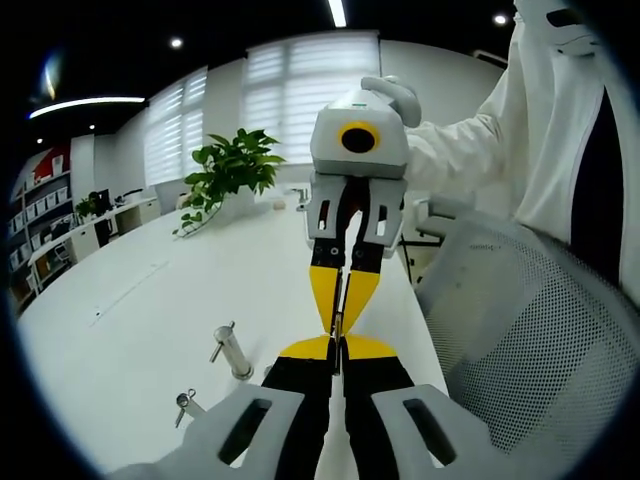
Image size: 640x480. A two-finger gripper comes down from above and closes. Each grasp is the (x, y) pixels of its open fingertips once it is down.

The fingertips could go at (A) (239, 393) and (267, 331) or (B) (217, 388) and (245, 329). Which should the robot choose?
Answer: B

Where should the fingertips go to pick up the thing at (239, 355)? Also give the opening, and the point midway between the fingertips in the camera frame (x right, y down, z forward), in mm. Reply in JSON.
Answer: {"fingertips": [[206, 361], [259, 348]], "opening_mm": 59, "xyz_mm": [-99, 109, 170]}

